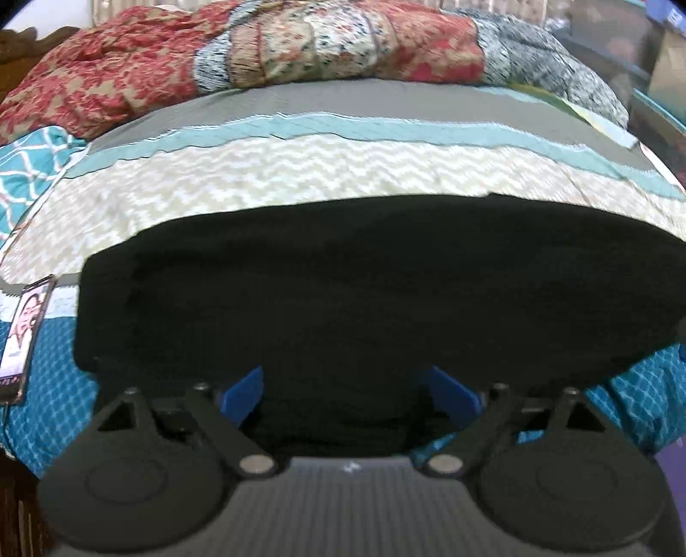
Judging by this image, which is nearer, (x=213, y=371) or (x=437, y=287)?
(x=213, y=371)

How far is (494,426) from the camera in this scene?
0.232 feet

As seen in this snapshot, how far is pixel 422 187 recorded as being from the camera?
0.33 metres

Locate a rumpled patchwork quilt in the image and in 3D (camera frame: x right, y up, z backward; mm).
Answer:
(325, 47), at (-51, 491, -495)

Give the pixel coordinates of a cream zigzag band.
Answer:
(299, 175)

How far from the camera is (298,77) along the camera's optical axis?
53.9 cm

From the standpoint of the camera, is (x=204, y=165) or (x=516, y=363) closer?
(x=516, y=363)

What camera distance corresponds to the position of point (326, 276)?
221 millimetres

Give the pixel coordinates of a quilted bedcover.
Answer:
(56, 407)

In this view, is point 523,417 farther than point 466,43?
No

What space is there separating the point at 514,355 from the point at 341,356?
11.1 cm

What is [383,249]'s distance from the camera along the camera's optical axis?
0.23 m

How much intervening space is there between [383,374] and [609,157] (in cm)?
61.9

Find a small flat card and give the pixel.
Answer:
(23,334)

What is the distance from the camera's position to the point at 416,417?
0.524ft

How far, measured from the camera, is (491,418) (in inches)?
2.94

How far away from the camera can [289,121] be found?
432mm

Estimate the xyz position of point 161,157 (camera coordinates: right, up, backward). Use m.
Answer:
(-0.287, 0.207, -0.388)

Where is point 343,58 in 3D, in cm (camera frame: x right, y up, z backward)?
(-1.7, 47.5, -51.5)

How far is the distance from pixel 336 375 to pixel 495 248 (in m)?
0.16

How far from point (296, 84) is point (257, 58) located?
0.10m
